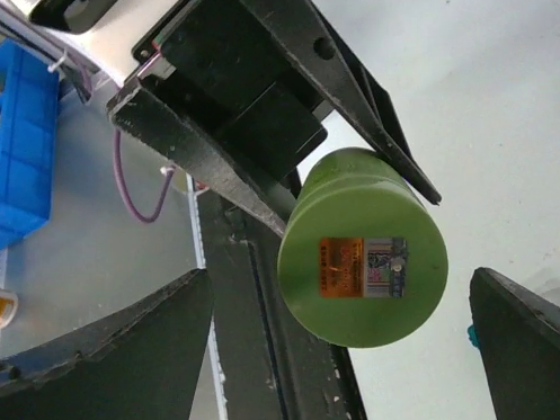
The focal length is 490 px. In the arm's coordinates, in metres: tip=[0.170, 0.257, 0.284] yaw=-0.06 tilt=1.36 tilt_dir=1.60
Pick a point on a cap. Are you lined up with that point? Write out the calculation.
Cap: pixel (363, 262)
Spot straight below the gripper: (485, 382)
Gap right in the picture ≈ 0.011 m, after correcting for the viewing angle (in raw pixels, the point is left of the landing spot)
Gap up in the picture ≈ -0.001 m
Picture right, in the arm's axes = (cos(yaw), sin(yaw)) = (cos(-0.06), sin(-0.06)) = (0.998, -0.060)
Picture up, in the arm's axes = (-sin(yaw), cos(yaw)) = (0.060, 0.998)
Move = gap right × picture right + gap up × picture up = 0.011 × (0.998, -0.060) + (-0.001) × (0.060, 0.998) = (0.011, -0.002) m
New position = tip + move = (0.170, 0.257) + (0.011, -0.002) = (0.181, 0.255) m
Distance to move = √(0.011² + (-0.002)²) = 0.011 m
Lined up (within 0.02 m)? 0.011 < 0.02, so yes
